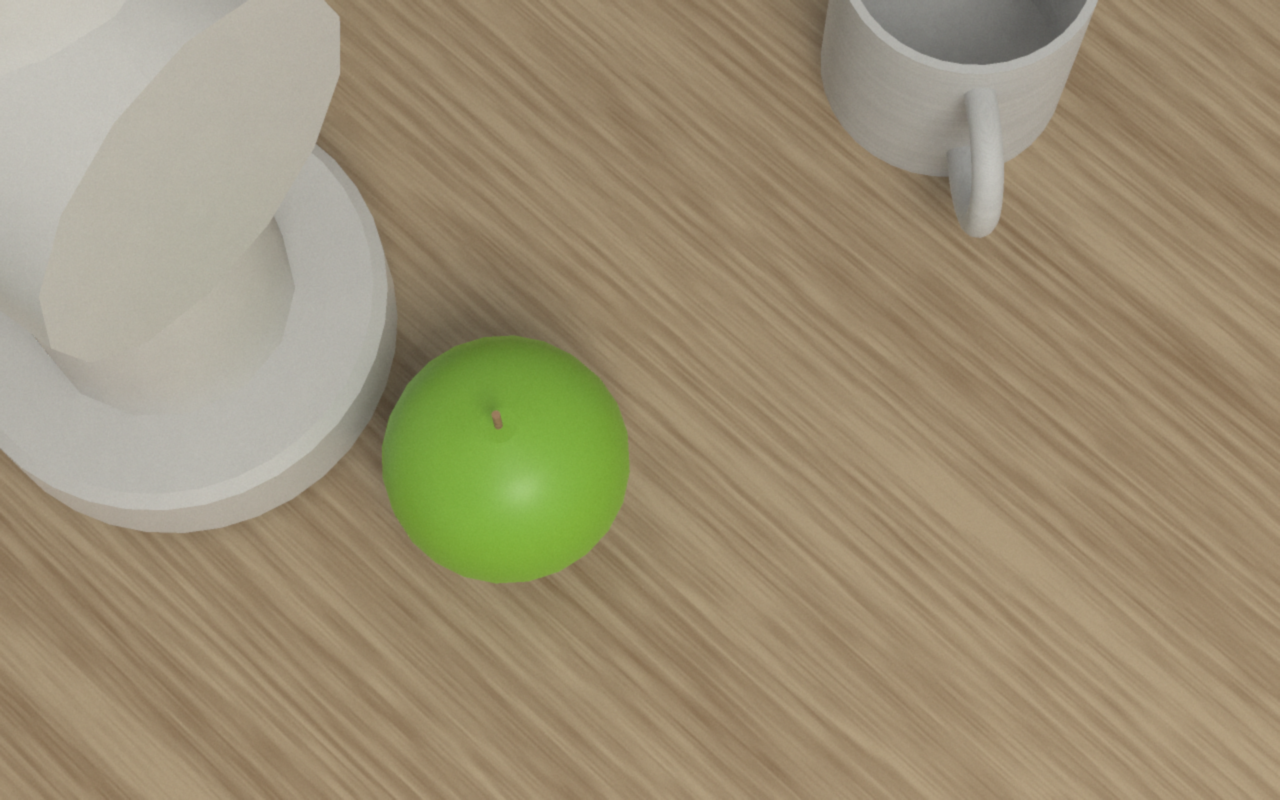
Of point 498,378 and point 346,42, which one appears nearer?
point 498,378

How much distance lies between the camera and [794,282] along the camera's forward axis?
0.719 m

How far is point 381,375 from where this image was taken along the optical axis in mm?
694

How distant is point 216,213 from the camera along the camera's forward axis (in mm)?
536

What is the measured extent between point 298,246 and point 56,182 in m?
0.218

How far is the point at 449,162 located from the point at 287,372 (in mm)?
102

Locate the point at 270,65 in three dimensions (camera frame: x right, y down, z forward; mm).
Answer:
(-86, -77, 512)

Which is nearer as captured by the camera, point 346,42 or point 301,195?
point 301,195

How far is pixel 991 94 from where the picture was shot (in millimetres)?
667

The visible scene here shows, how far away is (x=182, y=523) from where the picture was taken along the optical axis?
26.79 inches

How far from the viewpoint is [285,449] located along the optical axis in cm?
66.6

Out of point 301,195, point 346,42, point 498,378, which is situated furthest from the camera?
point 346,42

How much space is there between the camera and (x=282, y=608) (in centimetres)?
68.7

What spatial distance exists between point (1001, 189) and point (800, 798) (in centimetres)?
19.3

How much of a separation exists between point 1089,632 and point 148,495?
29.0 cm

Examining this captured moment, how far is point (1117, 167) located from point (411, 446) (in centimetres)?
25.8

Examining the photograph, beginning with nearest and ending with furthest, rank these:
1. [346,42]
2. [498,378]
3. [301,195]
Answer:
[498,378] < [301,195] < [346,42]

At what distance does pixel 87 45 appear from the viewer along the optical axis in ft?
1.544

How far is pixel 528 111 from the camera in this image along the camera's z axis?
2.424ft

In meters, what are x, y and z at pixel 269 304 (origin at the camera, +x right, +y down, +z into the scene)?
(-0.109, -0.028, 0.653)

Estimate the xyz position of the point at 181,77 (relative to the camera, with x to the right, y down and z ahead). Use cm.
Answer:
(-9.9, -7.0, 47.8)

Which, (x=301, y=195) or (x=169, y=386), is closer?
(x=169, y=386)

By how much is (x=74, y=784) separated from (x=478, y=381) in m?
0.177
